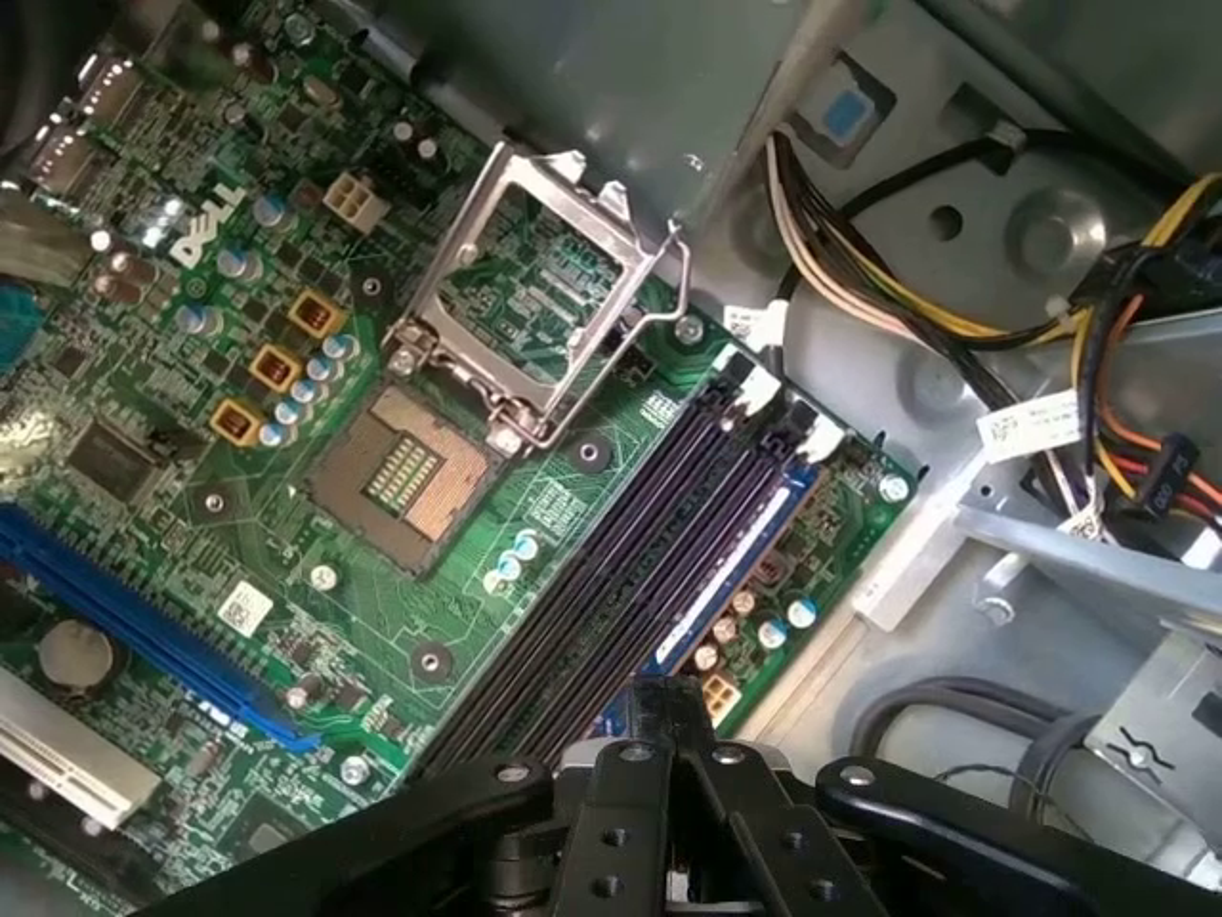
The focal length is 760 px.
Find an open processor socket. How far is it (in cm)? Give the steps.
Position in the image: (411, 469)
Opposite edges: (342, 433), (461, 521)
Apparent size = sqrt((461 - 342)^2 + (521 - 433)^2) = 148 px
Physical size: about 4.0 cm
Depth = focal length * physical size / apparent size = 760 * 4.0 / 148 = 20.5 cm
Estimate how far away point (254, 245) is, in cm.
20.7
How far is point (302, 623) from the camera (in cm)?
21.5
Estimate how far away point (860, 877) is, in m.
0.080
